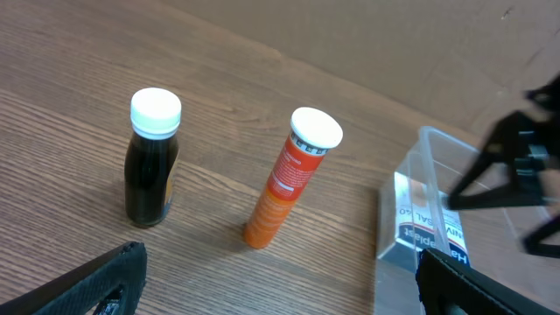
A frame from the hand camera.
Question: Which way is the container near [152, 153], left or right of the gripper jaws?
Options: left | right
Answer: left

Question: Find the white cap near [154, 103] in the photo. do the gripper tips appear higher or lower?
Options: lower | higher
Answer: lower

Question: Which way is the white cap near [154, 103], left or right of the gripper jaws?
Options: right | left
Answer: left

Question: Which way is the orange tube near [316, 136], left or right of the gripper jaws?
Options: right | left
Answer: right

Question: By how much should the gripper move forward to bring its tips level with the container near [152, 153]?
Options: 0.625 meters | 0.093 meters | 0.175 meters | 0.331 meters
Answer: 0.093 meters

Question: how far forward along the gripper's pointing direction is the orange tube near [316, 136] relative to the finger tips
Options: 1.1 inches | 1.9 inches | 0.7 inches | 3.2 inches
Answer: 3.2 inches

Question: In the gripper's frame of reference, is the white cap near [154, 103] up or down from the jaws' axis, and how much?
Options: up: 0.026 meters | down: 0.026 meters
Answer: up: 0.026 meters

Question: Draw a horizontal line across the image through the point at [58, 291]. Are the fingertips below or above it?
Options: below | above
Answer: above

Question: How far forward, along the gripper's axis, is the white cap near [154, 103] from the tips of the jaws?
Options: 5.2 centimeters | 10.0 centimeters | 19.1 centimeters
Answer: 10.0 centimeters

